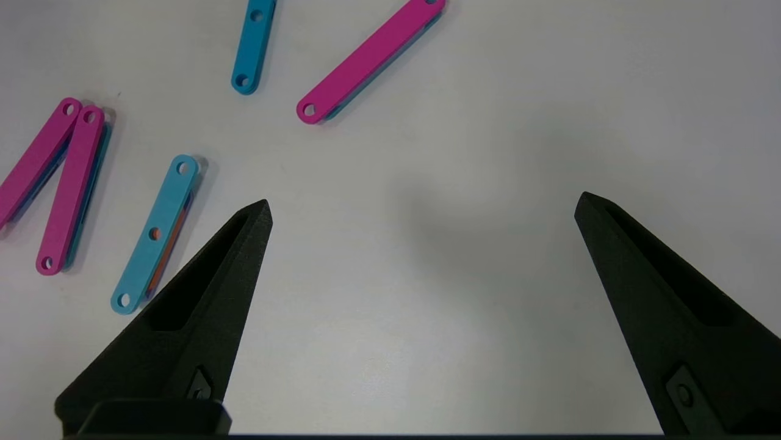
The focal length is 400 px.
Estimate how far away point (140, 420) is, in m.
0.060
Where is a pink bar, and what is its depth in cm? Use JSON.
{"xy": [82, 148], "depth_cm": 29.2}
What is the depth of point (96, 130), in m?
0.293
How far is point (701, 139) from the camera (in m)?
0.246
